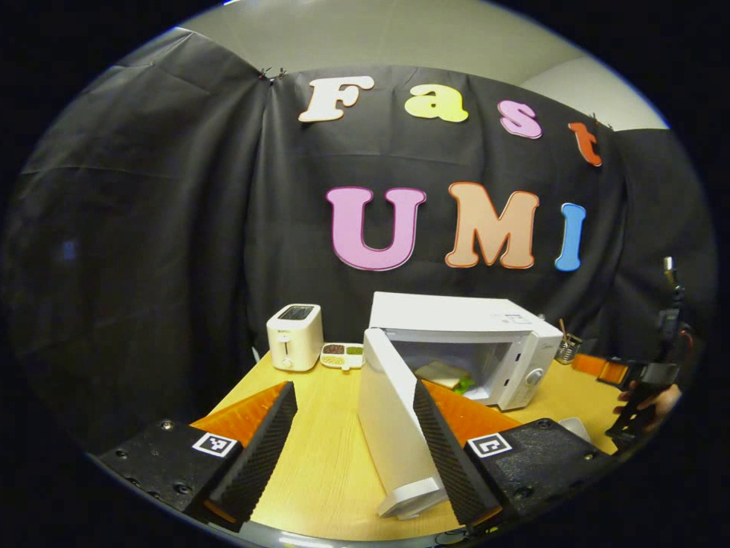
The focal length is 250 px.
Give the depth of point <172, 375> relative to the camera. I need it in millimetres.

Approx. 446 mm.

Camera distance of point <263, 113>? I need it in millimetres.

Approx. 695 mm.

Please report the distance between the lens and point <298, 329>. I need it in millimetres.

Approx. 541 mm.

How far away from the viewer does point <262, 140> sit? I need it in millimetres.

Approx. 704 mm.

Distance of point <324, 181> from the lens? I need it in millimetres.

Approx. 735 mm.

